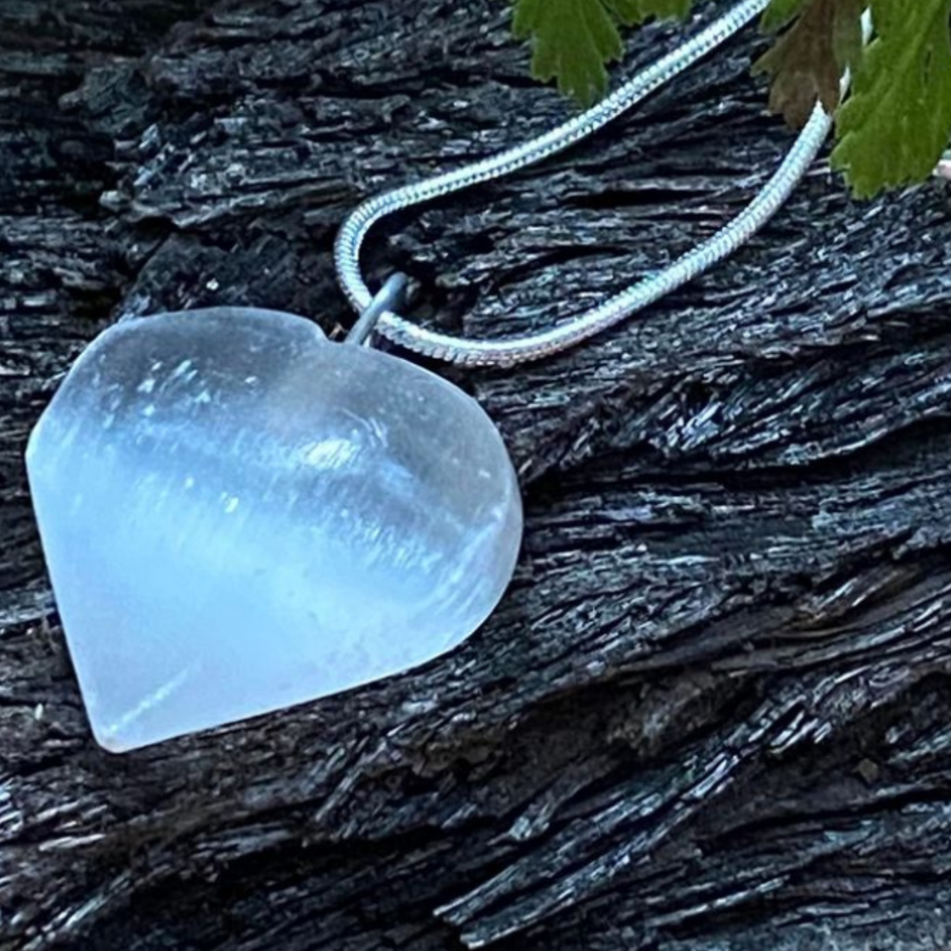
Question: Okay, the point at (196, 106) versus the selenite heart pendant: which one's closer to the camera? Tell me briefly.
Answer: The selenite heart pendant is the nearer one.

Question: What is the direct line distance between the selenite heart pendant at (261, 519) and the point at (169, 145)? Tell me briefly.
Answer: Straight line: 37 mm.

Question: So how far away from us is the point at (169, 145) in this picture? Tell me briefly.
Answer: About 176 mm from the camera.

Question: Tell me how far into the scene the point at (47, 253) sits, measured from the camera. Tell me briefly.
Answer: About 173 mm from the camera.

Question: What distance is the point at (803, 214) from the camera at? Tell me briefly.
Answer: It's roughly 172 mm from the lens.

